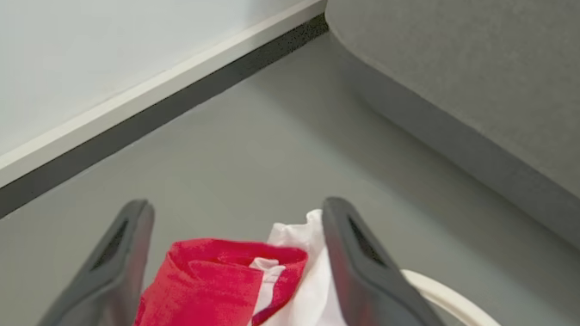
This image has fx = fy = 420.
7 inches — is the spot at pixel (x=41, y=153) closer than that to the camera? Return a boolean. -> false
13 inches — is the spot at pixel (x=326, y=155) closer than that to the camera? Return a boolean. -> false
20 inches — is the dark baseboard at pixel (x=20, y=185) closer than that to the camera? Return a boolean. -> true
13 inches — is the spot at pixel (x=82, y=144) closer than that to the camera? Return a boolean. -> false
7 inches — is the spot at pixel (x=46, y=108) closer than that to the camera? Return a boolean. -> false
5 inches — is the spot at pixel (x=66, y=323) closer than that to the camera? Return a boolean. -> true
